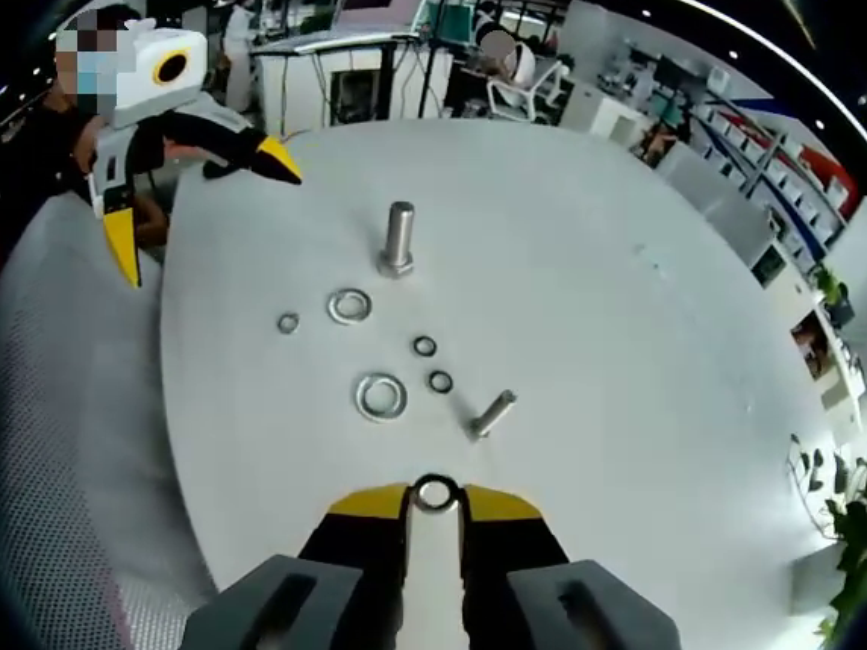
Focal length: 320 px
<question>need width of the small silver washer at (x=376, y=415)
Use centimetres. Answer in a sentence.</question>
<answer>The real-world width of the small silver washer at (x=376, y=415) is close to 3.5 cm.</answer>
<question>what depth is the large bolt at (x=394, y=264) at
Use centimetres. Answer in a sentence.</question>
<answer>Along the camera's viewing axis, the large bolt at (x=394, y=264) is 26.5 cm out.</answer>
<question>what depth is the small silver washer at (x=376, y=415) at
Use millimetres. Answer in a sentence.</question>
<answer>From where the picture was taken, the small silver washer at (x=376, y=415) is about 207 mm away.</answer>
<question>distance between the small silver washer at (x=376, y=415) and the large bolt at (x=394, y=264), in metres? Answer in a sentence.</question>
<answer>The segment joining the small silver washer at (x=376, y=415) and the large bolt at (x=394, y=264) has a length of 0.129 m.</answer>
